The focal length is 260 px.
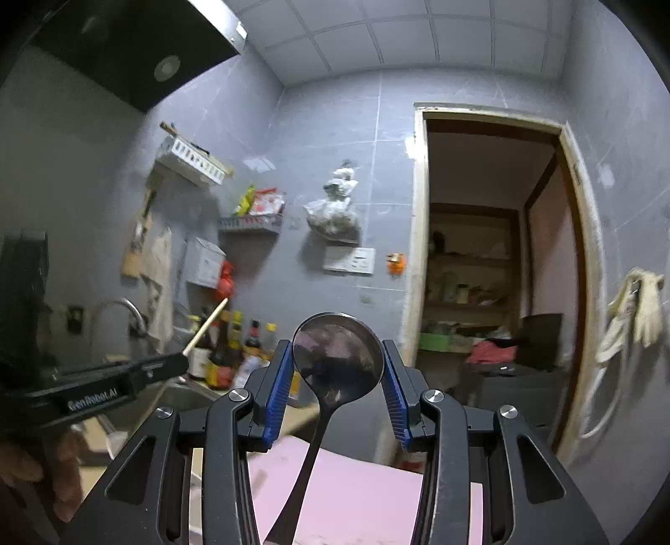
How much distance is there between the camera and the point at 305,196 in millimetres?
979

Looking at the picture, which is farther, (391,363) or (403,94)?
(403,94)

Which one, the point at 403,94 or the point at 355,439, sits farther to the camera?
the point at 403,94

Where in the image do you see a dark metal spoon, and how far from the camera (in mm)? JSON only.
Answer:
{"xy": [337, 356], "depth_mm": 109}

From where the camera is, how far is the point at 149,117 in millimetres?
564

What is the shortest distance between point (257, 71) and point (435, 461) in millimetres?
1519

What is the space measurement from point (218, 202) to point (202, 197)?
9.2 cm

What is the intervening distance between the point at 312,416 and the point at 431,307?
4.945ft

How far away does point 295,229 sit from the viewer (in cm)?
96.3

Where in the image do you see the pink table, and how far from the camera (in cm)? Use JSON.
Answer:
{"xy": [356, 486], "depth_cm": 34.8}

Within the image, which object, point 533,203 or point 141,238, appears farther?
point 533,203

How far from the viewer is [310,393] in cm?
76.7

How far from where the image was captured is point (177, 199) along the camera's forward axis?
29.98 inches

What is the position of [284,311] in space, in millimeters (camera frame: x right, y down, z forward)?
(-170, 112, 912)

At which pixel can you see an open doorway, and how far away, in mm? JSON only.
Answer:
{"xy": [494, 273], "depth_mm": 1805}

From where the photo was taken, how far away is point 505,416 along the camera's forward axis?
2.42 inches

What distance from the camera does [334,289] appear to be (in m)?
0.862

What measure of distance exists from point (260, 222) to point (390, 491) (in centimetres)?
88.5

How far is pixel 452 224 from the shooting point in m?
2.000

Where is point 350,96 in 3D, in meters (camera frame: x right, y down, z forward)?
(0.089, -0.888, 1.019)
